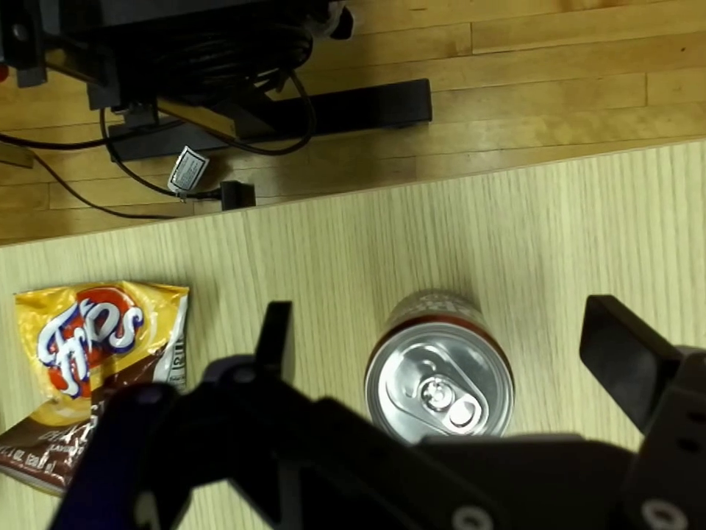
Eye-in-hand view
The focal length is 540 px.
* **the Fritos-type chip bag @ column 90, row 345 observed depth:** 0.289 m
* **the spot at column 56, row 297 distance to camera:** 0.324 m
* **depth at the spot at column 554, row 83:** 0.956 m
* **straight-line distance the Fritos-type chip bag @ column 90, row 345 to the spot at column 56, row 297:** 0.057 m
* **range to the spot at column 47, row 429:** 0.301 m
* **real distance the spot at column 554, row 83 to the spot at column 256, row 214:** 0.817 m
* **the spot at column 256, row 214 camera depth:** 0.314 m
